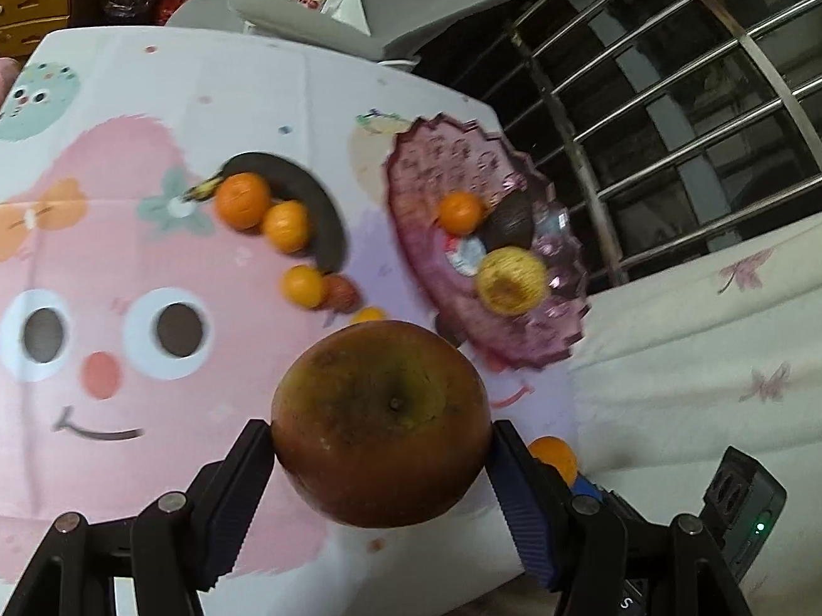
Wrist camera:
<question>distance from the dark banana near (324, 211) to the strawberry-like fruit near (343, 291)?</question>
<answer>7.2 centimetres.</answer>
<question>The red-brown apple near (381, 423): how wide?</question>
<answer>6.0 centimetres.</answer>
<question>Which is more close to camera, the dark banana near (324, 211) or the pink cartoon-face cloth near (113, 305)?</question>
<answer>The pink cartoon-face cloth.</answer>
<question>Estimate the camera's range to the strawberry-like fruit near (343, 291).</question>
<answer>30.0 centimetres.</answer>
